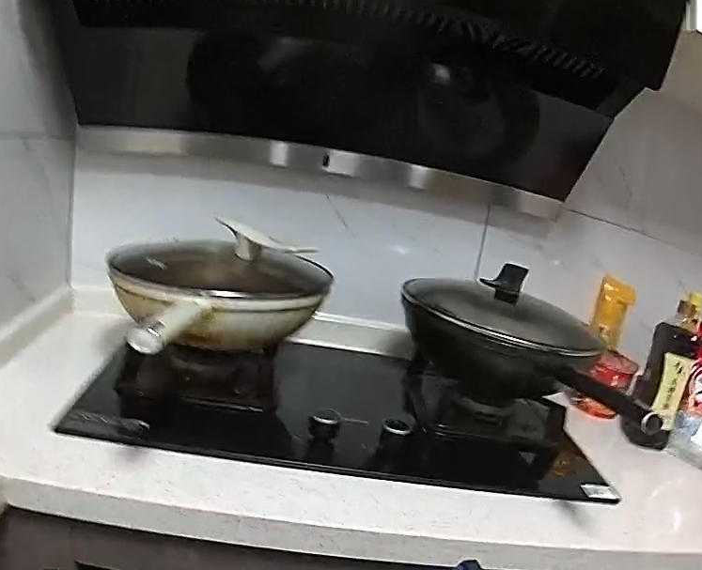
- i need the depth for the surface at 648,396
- 91.6 cm.
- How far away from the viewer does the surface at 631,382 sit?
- 101.0 cm.
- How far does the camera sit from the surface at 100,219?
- 103.9 cm.
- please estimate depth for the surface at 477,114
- 92.2 cm.
